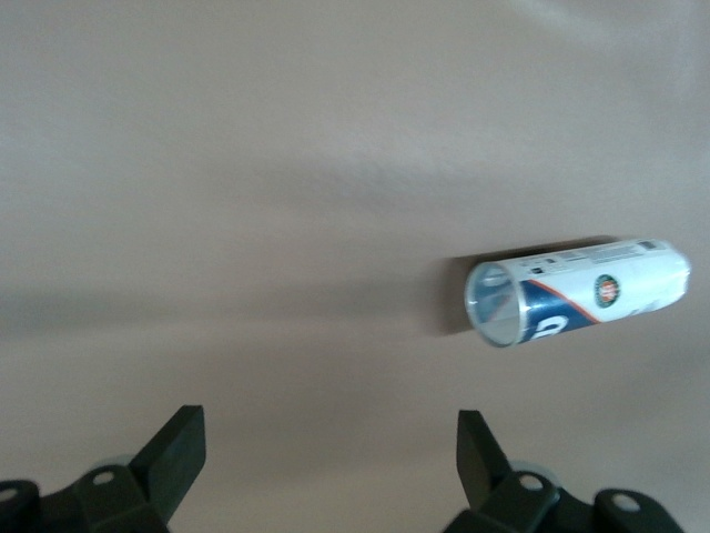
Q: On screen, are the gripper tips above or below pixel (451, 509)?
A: above
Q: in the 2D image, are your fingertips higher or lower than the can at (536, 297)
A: lower
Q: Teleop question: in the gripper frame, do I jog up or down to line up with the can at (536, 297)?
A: up
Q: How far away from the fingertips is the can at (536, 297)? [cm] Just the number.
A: 24.8
